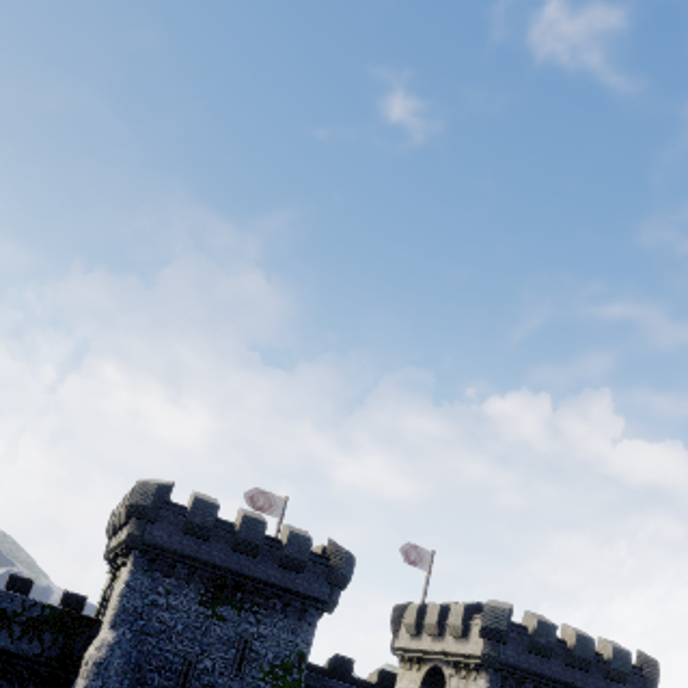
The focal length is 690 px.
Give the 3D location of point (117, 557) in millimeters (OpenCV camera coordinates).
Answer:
(-12691, 11990, 35976)

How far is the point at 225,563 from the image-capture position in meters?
31.8

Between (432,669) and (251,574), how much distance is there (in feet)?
51.8

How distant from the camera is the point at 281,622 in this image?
32.4m

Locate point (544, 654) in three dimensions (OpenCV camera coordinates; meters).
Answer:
(10.58, 16.91, 36.97)

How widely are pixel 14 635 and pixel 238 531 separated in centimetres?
1160

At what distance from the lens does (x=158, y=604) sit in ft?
99.2

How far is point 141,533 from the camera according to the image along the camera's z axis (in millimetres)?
30472

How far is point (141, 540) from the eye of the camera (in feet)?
100.0

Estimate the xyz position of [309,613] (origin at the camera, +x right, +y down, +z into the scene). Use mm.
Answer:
(-1834, 13602, 33125)

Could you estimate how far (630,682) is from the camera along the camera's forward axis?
39013mm

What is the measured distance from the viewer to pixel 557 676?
1464 inches

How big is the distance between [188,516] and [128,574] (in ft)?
12.8

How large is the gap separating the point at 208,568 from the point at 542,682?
1942cm

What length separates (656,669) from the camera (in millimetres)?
39478

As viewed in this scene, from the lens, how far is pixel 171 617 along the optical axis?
30260 millimetres

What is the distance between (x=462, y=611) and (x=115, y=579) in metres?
19.6
